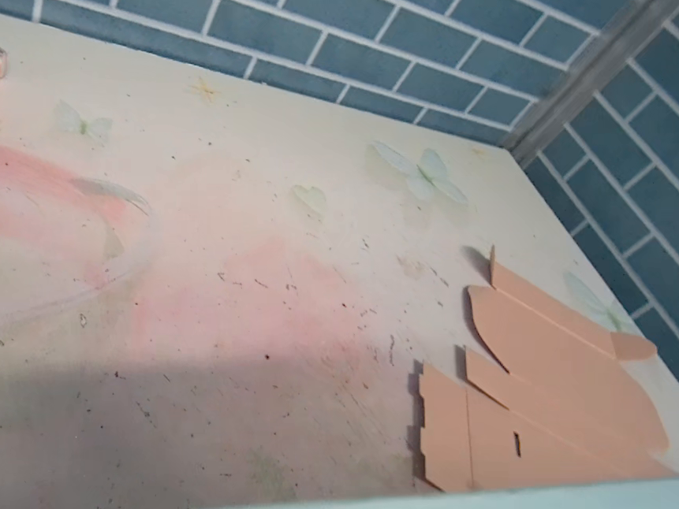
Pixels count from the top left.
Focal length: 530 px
depth from camera for the surface at 26,30
Use centimetres. Leave out the unit.
=> 41.4
Compared with the surface at 311,415, is the surface at 430,59 farther from the camera?
=> yes
In this picture, how far from the camera is the surface at 674,355 (centimetres)? Leave out the unit.
=> 72.3
